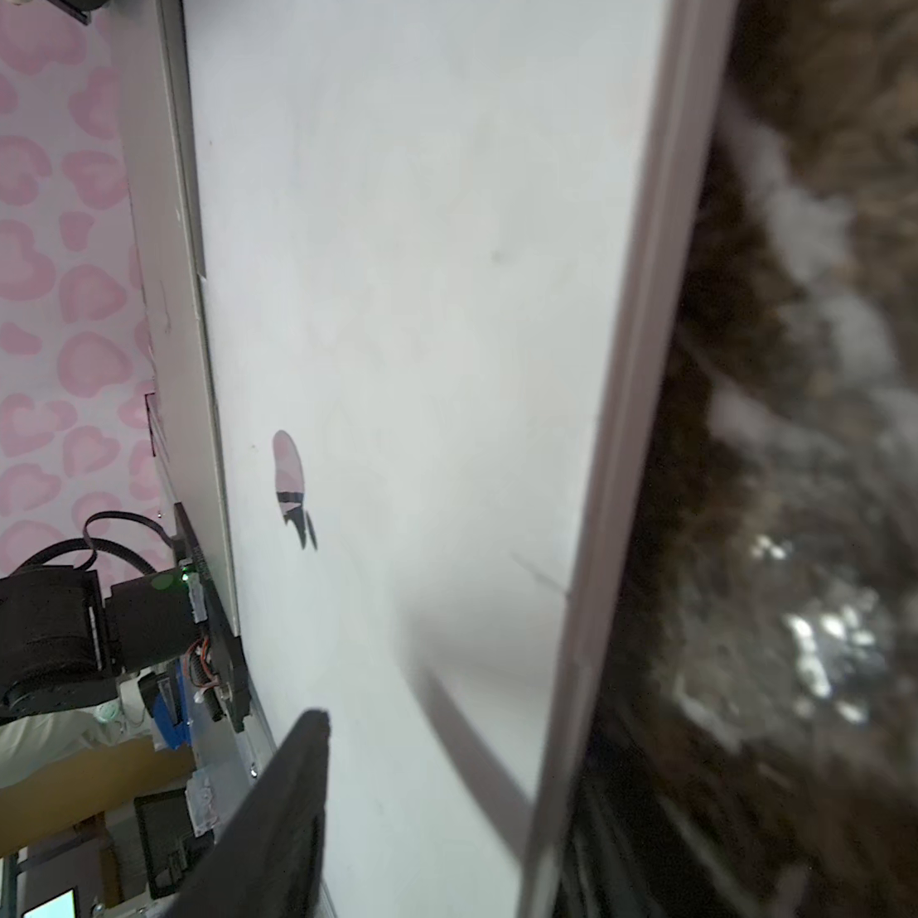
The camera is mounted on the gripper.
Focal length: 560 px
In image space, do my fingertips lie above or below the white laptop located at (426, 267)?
below
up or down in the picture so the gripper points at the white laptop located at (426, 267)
up
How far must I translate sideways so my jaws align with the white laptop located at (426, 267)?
0.3 centimeters to the left
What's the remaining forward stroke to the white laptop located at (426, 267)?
1.9 centimeters
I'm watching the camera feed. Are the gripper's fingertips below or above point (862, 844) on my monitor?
above
